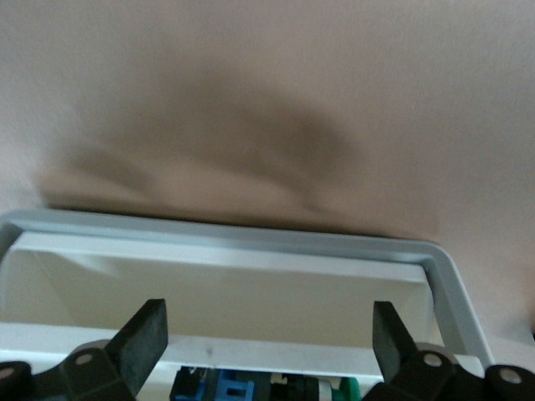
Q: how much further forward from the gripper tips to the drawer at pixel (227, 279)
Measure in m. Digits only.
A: 0.059
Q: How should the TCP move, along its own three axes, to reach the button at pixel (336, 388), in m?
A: right 0.031, then down 0.032, then back 0.003
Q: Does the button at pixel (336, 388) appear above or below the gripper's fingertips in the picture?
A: below
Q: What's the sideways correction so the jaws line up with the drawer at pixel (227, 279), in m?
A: left 0.031
